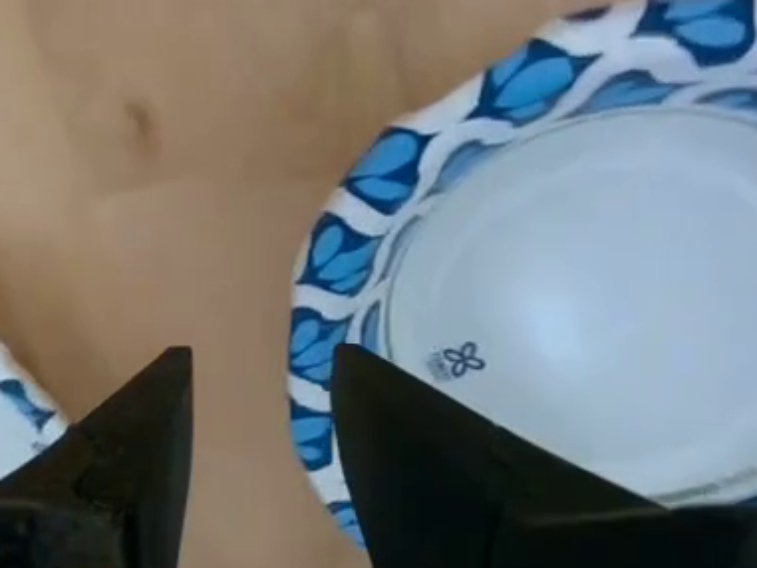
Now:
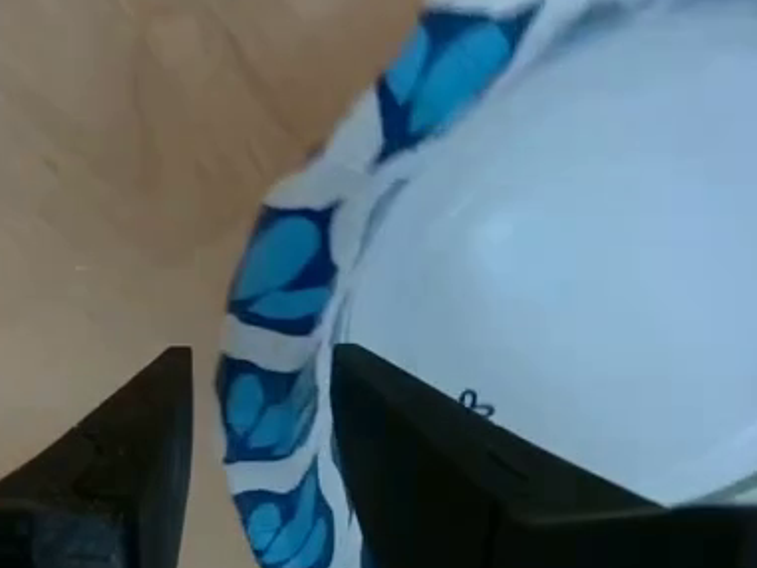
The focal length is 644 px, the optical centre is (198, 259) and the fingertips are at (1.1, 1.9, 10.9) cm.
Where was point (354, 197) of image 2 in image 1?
[448, 134]
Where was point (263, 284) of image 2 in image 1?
[370, 171]
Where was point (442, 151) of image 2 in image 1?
[502, 151]
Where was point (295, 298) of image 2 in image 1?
[386, 185]
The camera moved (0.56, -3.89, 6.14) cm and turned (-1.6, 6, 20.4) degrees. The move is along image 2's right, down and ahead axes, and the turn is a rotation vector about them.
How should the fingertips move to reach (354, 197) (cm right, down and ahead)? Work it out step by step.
Same point in image 1: (448, 134)
Lens distortion: small
Without the rotation = (448, 134) rotated by (1.6, -6, -20.4) degrees = (316, 54)
Shift in y = 54 − 197 = -143 px
Pixels from centre = 54 − 259 = -205 px
Depth = (focal length × move down − pixels from centre × move ahead) / shift = (644 × (-3.89) − (-205) × 6.14) / (-143) = (-2505.16 − (-1258.7)) / (-143) = -1246.46 / (-143) = 8.7 cm
Right of the camera = (x − centre x) × depth / focal length = (354 − 198) × 8.7 / 644 = 2.1 cm
Down from the camera = (y − centre y) × depth / focal length = (197 − 259) × 8.7 / 644 = -0.8 cm
From the fingertips = (right, down, depth) − fingertips = (2.1, -0.8, 8.7) − (1.1, 1.9, 10.9) = (1.0, -2.7, -2.2) cm
Would the fingertips close on that exact spot? no
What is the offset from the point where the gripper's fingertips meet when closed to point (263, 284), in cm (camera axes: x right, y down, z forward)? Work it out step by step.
Same point in image 1: (370, 171)
Lens distortion: small
Without the rotation = (370, 171) rotated by (1.6, -6, -20.4) degrees = (258, 113)
Shift in y = 113 − 284 = -171 px
Pixels from centre = 113 − 259 = -146 px
Depth = (focal length × move down − pixels from centre × move ahead) / shift = (644 × (-3.89) − (-146) × 6.14) / (-171) = (-2505.16 − (-896.44)) / (-171) = -1608.72 / (-171) = 9.4 cm
Right of the camera = (x − centre x) × depth / focal length = (263 − 198) × 9.4 / 644 = 0.9 cm
Down from the camera = (y − centre y) × depth / focal length = (284 − 259) × 9.4 / 644 = 0.4 cm
From the fingertips = (right, down, depth) − fingertips = (0.9, 0.4, 9.4) − (1.1, 1.9, 10.9) = (-0.2, -1.5, -1.5) cm
Would the fingertips close on that exact spot? no
